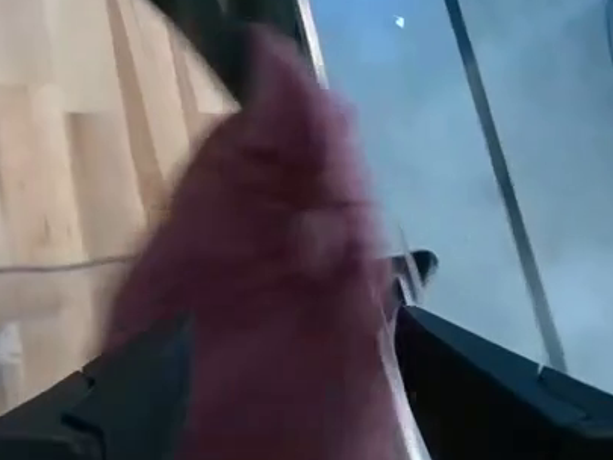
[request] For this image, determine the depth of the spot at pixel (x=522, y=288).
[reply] 1.78 m
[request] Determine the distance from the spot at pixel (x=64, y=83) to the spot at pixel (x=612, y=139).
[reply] 2.40 m
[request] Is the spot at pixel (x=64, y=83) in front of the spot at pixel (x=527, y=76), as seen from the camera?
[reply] yes
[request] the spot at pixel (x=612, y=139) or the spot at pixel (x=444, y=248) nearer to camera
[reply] the spot at pixel (x=444, y=248)
